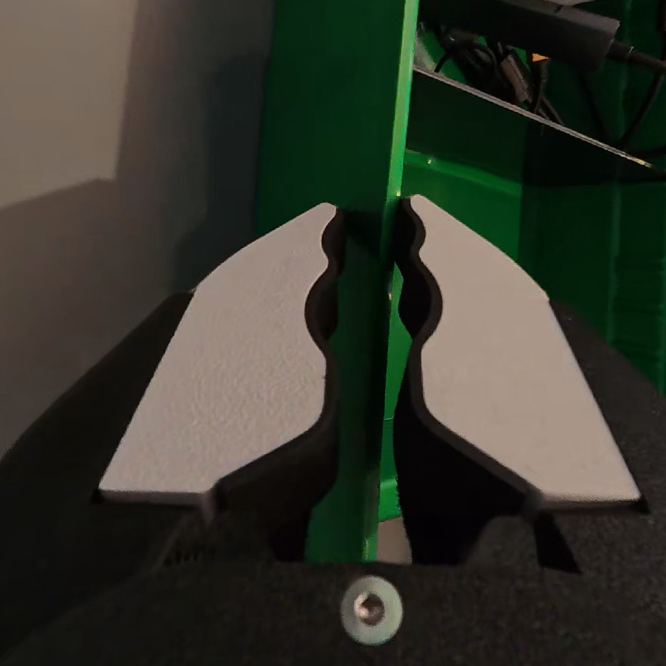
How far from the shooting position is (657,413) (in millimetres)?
73

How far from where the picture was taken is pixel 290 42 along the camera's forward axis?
0.179 m

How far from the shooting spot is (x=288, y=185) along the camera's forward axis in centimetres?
17.8

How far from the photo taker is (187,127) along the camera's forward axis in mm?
188

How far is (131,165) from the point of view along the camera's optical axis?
0.591 ft

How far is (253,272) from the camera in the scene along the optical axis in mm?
101

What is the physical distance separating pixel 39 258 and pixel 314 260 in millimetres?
113

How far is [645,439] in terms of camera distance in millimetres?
70

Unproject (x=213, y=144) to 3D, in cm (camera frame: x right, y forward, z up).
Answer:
(-4.5, 19.4, 7.4)

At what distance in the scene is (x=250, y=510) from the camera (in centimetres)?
7.2

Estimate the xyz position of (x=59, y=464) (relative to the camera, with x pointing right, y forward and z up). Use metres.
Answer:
(-0.034, 0.073, -0.015)

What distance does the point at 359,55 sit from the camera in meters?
0.134

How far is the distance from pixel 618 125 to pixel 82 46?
25.8 centimetres

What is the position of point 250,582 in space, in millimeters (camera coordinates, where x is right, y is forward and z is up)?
(-8, 57, -23)

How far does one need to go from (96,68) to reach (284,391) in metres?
0.150
